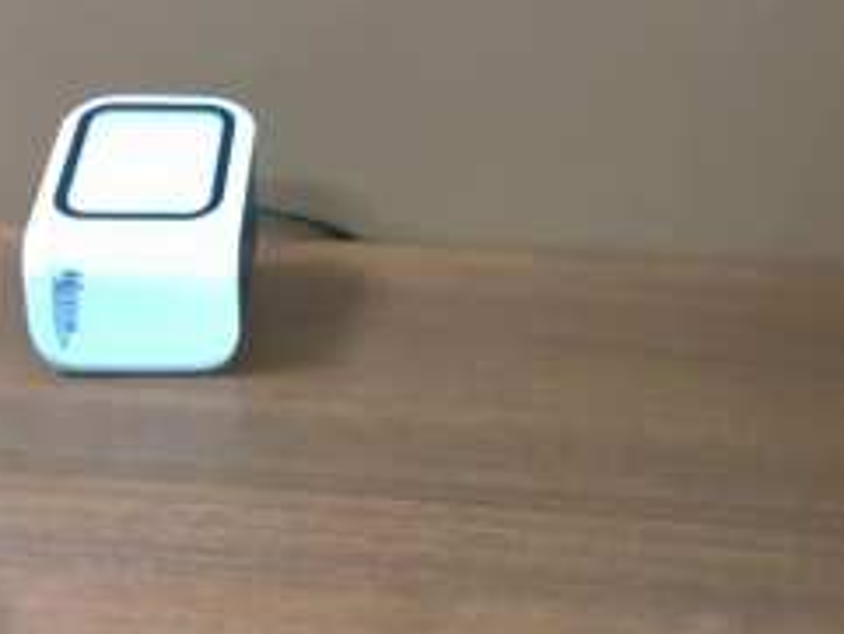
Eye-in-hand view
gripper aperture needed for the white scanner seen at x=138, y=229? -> My estimate is 9.4 centimetres.
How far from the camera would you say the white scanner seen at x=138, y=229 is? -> The camera is 47.8 centimetres from the white scanner seen at x=138, y=229.
